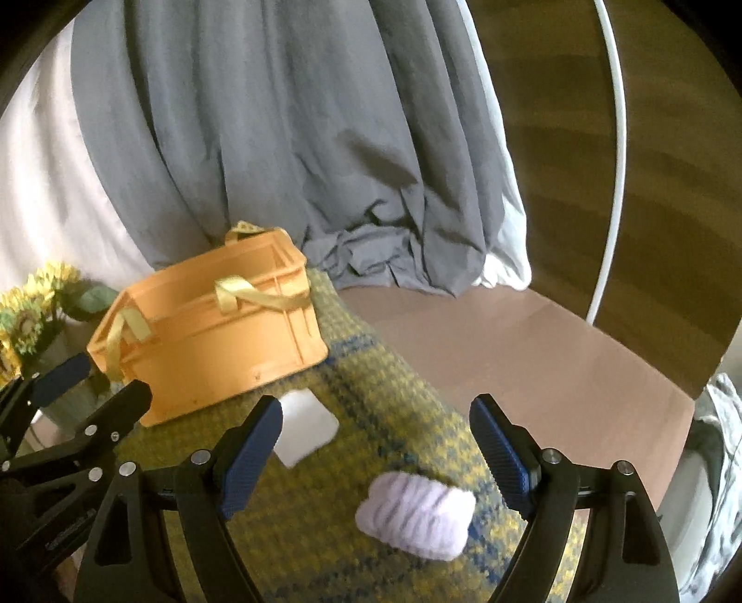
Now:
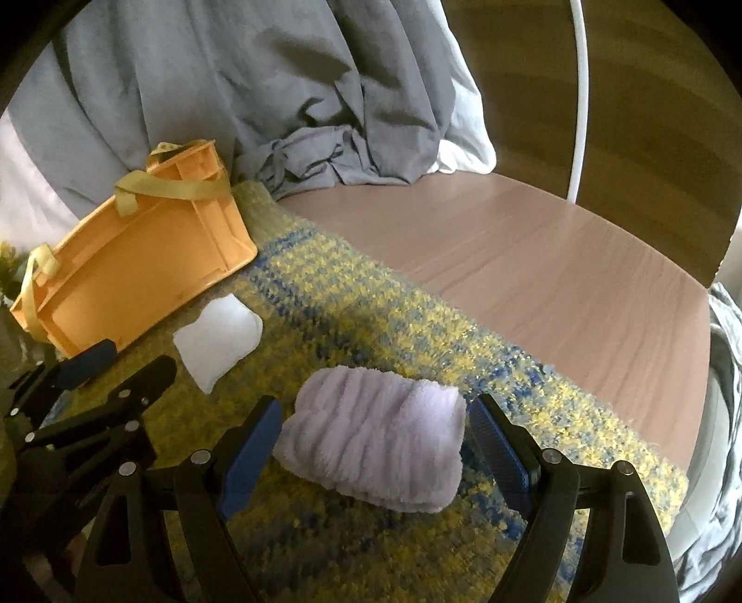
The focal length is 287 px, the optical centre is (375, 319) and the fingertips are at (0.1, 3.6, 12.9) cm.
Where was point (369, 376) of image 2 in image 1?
[422, 482]
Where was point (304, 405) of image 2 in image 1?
[378, 494]
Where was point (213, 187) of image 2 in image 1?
[301, 301]
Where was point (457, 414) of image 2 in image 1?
[470, 506]
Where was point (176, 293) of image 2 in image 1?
[254, 374]
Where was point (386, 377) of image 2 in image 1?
[432, 484]
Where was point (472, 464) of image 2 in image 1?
[473, 535]
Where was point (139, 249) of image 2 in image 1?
[229, 336]
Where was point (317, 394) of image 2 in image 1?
[388, 489]
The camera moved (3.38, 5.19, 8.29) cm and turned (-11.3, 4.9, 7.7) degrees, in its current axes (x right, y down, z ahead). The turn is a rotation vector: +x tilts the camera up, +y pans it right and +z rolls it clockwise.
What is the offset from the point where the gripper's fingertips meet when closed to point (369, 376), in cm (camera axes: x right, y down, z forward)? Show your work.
Match in image 1: (422, 482)
Lens distortion: too large to triangulate
Depth ≈ 12.8 cm
Right of the camera = (x − centre x) × depth / focal length = (369 − 375) × 12.8 / 287 = -0.3 cm
Down from the camera = (y − centre y) × depth / focal length = (376 − 319) × 12.8 / 287 = 2.5 cm
From the fingertips = (right, down, depth) − fingertips = (-0.3, 2.5, 12.8) − (0.1, 3.6, 12.9) = (-0.4, -1.1, -0.1) cm
Is that point where the fingertips would close? maybe
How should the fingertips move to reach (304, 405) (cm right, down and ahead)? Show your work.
Match in image 1: (378, 494)
Lens distortion: too large to triangulate
Depth ≈ 12.5 cm
Right of the camera ≈ -3.2 cm
Down from the camera ≈ 4.0 cm
From the fingertips = (right, down, depth) − fingertips = (-3.2, 4.0, 12.5) − (0.1, 3.6, 12.9) = (-3.3, 0.4, -0.4) cm
Is that point where the fingertips would close? maybe
